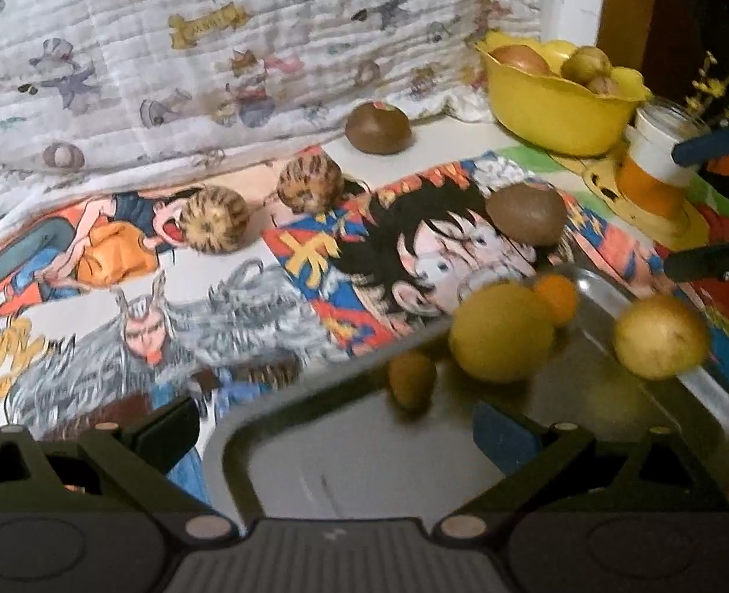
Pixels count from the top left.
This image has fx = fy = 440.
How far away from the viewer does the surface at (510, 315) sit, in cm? around 22.6 cm
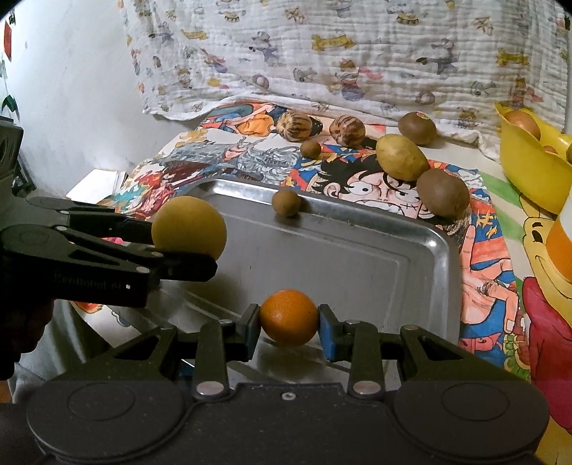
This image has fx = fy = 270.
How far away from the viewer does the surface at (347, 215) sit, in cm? around 26.2 cm
